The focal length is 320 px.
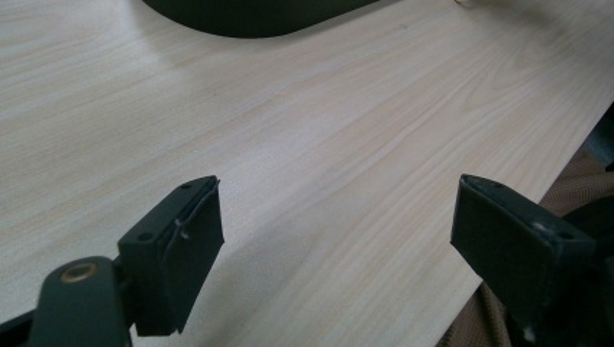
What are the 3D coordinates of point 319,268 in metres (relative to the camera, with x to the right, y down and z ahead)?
(0.005, 0.043, 0.143)

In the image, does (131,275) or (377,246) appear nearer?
(131,275)

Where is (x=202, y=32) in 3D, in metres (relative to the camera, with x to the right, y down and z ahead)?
(-0.064, -0.086, 0.191)

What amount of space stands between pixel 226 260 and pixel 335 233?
0.052 metres

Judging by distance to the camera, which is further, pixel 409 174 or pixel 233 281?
pixel 409 174

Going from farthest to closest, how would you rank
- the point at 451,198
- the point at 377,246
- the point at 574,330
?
the point at 451,198, the point at 377,246, the point at 574,330

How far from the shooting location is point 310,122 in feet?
0.587

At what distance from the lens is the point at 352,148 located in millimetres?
177

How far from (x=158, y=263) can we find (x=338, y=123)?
136 millimetres

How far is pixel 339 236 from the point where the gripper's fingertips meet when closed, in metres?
0.045

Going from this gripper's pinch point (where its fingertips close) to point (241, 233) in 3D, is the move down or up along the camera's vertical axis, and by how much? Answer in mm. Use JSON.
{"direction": "down", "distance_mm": 20}

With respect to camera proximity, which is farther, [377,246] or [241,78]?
[241,78]

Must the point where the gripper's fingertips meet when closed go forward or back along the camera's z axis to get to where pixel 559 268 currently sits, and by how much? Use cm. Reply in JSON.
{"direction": "back", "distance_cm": 5.2}

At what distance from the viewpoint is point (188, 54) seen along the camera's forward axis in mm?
181

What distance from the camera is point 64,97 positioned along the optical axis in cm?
15.2

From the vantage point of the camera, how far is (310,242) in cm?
14.7

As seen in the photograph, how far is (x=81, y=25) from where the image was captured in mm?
174

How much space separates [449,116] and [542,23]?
0.184 metres

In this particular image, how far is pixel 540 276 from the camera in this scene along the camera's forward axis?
0.214 feet

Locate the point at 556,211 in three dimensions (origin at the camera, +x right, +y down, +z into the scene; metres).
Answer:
(0.210, 0.032, 0.262)

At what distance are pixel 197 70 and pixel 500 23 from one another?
10.33 inches

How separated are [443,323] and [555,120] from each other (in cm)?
18.3

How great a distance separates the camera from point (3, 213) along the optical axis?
124mm

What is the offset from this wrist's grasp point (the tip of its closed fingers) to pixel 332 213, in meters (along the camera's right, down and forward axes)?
(0.003, 0.012, 0.043)

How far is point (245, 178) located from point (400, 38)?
0.536ft

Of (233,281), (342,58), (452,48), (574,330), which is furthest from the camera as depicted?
(452,48)

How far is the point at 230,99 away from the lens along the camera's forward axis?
0.174m
